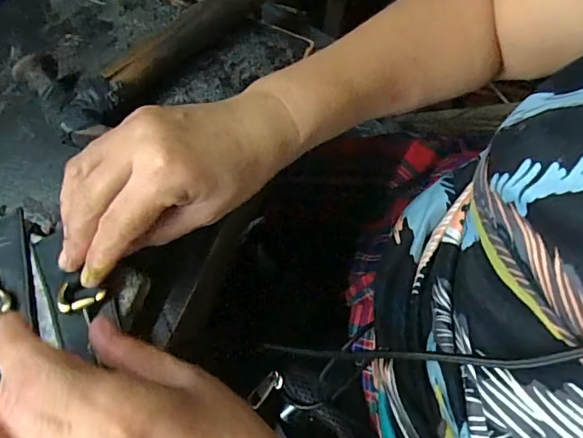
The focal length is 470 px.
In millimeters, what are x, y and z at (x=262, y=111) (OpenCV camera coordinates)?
(-16, -60, 262)

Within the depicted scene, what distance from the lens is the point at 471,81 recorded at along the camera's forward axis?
33.4 cm

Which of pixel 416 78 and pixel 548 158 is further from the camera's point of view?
pixel 416 78

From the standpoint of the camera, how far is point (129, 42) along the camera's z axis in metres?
0.36

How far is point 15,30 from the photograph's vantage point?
0.36 meters

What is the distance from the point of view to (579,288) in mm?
192

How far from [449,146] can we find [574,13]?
25.7cm

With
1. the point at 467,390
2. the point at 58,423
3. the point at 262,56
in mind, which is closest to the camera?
the point at 58,423

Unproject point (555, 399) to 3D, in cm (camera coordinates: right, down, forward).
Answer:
(11.2, 7.6, 20.4)

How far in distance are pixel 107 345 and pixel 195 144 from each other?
104 mm

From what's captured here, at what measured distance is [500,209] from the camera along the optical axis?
0.23 meters

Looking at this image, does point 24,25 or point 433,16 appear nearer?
point 433,16

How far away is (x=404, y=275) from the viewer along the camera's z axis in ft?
1.10

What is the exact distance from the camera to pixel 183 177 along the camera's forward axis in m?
0.23

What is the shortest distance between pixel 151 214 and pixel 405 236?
0.20m

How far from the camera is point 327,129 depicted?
284mm

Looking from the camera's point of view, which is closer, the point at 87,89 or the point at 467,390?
the point at 467,390

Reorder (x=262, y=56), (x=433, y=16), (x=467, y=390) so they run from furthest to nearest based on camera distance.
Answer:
1. (x=262, y=56)
2. (x=433, y=16)
3. (x=467, y=390)

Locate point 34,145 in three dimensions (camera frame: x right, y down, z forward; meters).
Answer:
(-0.179, -0.051, 0.322)

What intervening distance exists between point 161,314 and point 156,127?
0.378 feet

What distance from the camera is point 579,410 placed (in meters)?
0.19

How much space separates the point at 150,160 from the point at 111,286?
0.278ft

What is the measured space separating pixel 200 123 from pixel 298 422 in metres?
0.25
